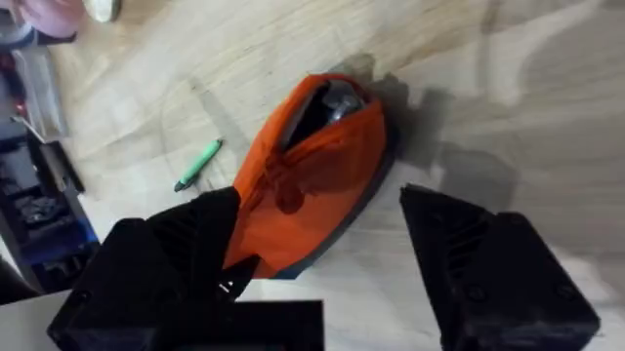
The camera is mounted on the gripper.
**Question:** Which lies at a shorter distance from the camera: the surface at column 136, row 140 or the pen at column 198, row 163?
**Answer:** The pen at column 198, row 163

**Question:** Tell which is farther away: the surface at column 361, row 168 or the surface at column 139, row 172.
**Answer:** The surface at column 139, row 172

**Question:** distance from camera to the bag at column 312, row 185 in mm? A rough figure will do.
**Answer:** 219mm

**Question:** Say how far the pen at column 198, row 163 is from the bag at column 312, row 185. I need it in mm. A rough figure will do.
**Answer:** 239mm

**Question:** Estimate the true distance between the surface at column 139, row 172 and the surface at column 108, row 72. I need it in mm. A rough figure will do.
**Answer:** 151mm

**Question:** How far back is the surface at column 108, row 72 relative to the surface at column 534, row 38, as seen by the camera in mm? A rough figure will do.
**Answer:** 315mm

